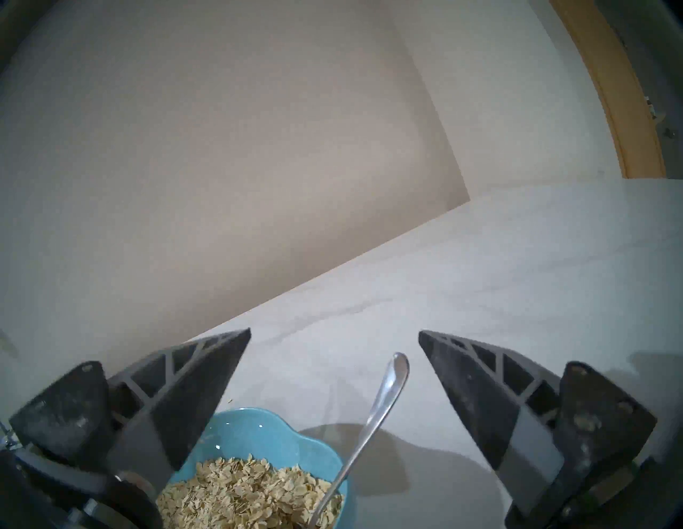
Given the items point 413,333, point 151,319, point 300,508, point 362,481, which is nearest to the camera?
point 300,508

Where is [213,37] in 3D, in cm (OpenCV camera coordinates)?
(-42.9, -77.8, 75.3)

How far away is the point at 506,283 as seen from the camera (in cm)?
30.9

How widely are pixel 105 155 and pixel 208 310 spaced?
0.658m

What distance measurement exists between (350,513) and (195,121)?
1022 mm

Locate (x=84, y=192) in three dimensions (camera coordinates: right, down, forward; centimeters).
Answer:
(-89.0, -24.3, 75.4)

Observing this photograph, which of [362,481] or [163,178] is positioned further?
[163,178]

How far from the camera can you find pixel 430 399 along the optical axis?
204 mm

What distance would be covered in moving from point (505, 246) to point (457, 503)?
0.394m

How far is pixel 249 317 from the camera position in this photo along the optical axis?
2.302 ft

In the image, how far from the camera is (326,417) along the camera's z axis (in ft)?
0.777

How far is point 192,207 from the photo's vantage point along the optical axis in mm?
835

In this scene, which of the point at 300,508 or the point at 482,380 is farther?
the point at 300,508

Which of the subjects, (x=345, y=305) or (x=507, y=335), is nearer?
(x=507, y=335)

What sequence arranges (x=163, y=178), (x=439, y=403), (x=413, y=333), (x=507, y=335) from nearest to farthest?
(x=439, y=403)
(x=507, y=335)
(x=413, y=333)
(x=163, y=178)

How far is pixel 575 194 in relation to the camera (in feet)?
1.531

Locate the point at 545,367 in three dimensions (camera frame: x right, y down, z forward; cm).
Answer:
(16.1, 8.2, 17.5)

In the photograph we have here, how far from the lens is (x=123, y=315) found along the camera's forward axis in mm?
842

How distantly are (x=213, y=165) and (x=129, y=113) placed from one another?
36.5 centimetres

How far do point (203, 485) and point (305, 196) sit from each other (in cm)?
82.2

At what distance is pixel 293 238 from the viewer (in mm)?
908

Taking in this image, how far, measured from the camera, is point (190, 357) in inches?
3.07

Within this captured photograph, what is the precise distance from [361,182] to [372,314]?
632 millimetres
